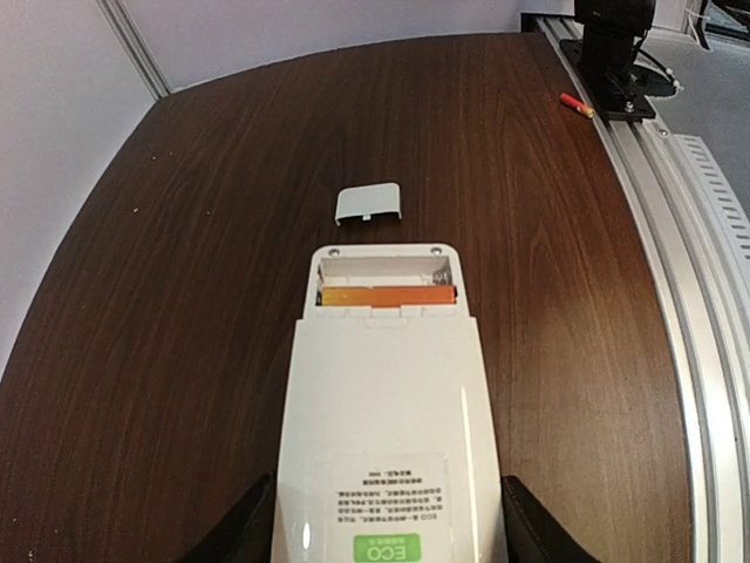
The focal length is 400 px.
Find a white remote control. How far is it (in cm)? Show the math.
Pixel: (387, 411)
Edges: (285, 403), (489, 403)
Size in pixels = 489 - 285 = 204 px
True size ≈ 5.4 cm
Depth = focal length · true size / size in pixels = 400 · 5.4 / 204 = 10.6 cm
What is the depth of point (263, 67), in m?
0.566
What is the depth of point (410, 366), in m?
0.105
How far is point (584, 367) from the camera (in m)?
0.230
